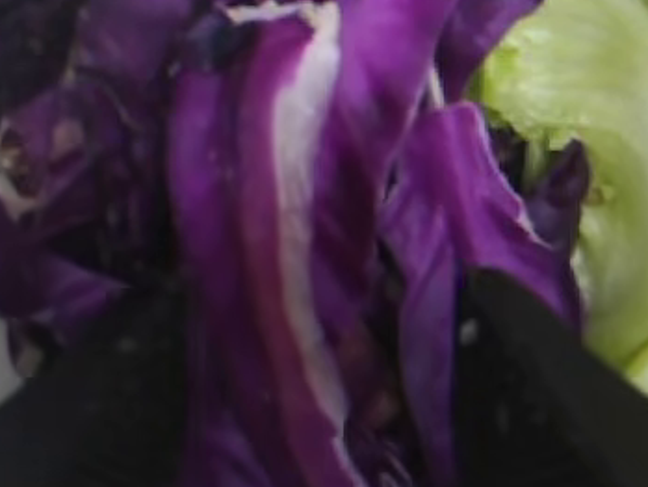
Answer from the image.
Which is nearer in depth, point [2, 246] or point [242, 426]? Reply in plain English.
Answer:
Should be point [2, 246].
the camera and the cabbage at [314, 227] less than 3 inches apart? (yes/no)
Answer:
No.
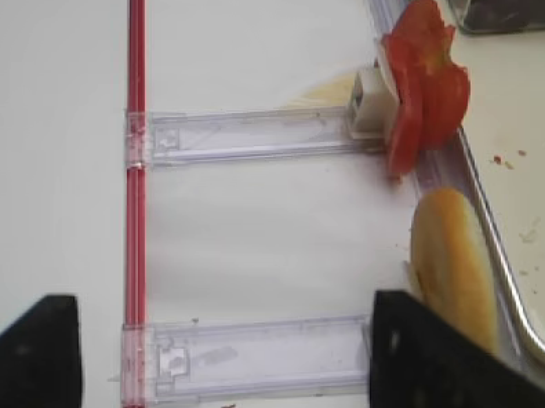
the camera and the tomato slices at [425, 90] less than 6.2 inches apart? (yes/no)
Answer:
No.
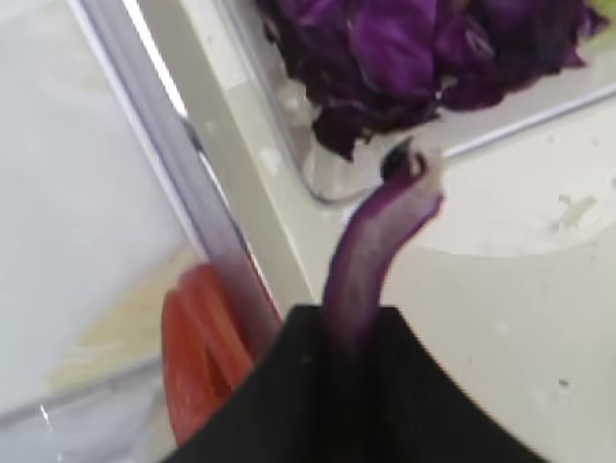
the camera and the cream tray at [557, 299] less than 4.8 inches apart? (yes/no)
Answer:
No.
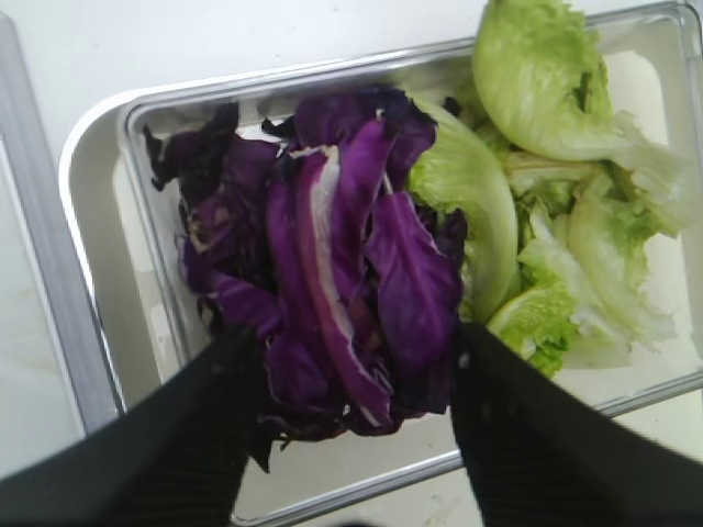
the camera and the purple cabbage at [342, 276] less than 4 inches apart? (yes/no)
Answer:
No.
